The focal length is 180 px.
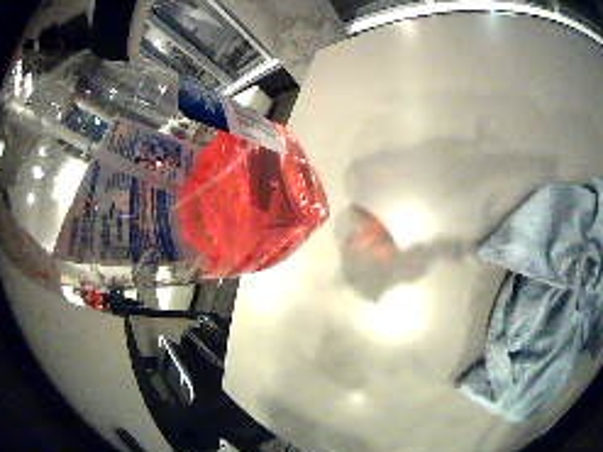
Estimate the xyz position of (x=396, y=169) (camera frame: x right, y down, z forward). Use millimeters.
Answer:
(126, -71, 215)

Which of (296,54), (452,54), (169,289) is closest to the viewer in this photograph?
(452,54)

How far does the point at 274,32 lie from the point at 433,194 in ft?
4.44

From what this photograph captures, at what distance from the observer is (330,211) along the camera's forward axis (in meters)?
0.27

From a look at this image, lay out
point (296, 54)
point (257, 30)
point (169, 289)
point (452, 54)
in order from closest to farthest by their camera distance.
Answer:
point (452, 54), point (257, 30), point (296, 54), point (169, 289)

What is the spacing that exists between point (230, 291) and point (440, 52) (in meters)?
1.64

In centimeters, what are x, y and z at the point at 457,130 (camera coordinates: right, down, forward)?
(20.6, -11.5, 16.6)

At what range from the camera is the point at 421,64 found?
7.92 inches

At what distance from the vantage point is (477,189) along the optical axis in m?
0.15

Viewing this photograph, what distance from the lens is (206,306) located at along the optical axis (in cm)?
151.0

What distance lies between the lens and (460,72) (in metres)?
0.16

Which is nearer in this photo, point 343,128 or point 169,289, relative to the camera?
point 343,128

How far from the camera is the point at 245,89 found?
1.82 m

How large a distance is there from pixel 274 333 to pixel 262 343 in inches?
1.50

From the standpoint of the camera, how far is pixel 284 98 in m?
1.70

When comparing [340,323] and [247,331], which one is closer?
[340,323]

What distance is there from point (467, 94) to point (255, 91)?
1.76m

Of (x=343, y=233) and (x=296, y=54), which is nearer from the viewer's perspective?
(x=343, y=233)

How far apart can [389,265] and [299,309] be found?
144 millimetres

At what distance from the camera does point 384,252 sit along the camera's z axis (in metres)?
0.21

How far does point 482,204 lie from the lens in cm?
14.5

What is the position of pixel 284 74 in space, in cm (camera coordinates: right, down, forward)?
(-22.6, -157.9, 152.5)

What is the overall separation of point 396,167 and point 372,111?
120 mm
